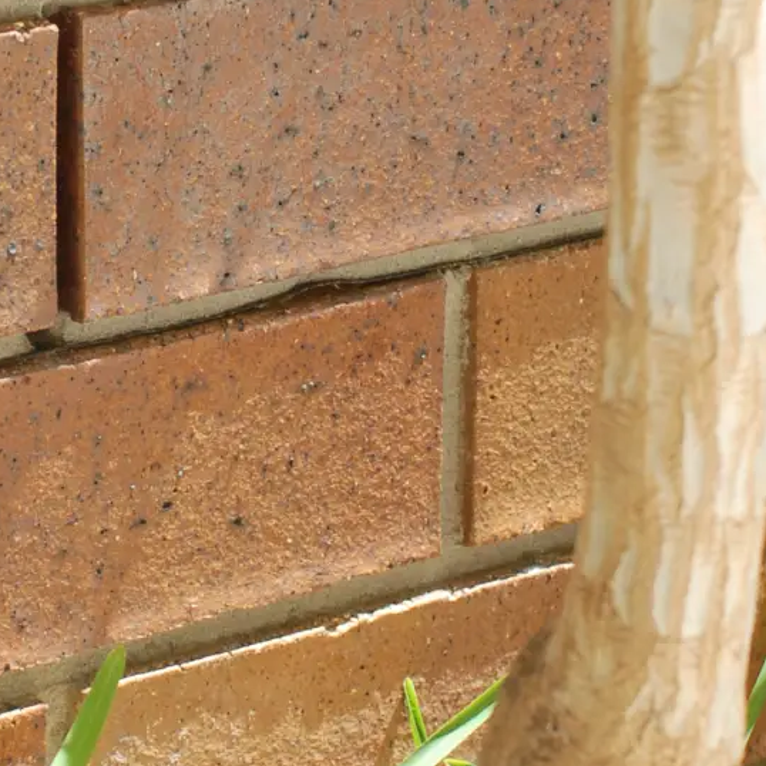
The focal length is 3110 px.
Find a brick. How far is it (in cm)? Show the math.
Location: (339, 120)
Edge pixels: (79, 192), (604, 43)
Apparent size = √((604 − 79)² + (192 − 43)²) = 546 px
Real size ≈ 14.2 cm
Distance from the camera = focal length × real size / apparent size = 3110 × 14.2 / 546 = 80.9 cm
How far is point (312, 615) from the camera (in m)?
0.86
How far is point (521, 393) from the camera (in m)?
0.87
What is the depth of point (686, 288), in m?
0.60
